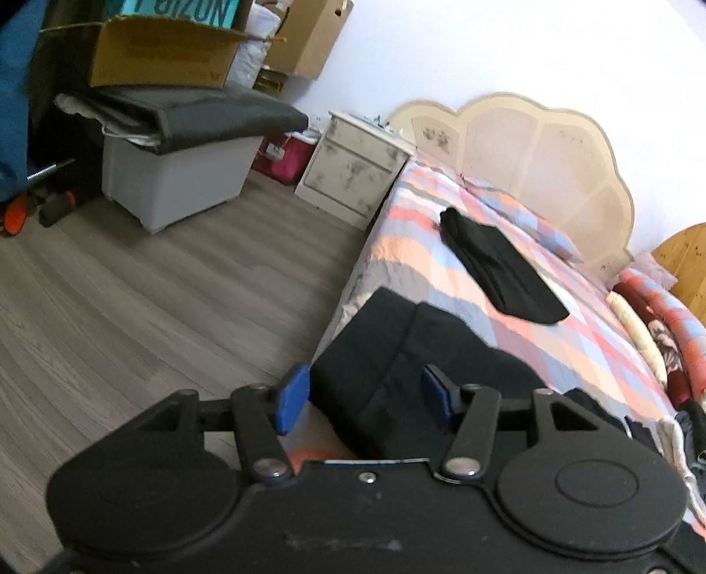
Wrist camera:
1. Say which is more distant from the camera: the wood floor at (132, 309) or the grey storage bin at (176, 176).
grey storage bin
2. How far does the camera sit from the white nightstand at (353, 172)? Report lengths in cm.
137.7
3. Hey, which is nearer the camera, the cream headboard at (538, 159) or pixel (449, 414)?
pixel (449, 414)
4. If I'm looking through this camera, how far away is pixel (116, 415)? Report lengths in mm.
420
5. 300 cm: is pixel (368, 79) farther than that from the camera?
No
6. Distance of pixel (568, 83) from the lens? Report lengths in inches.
48.3
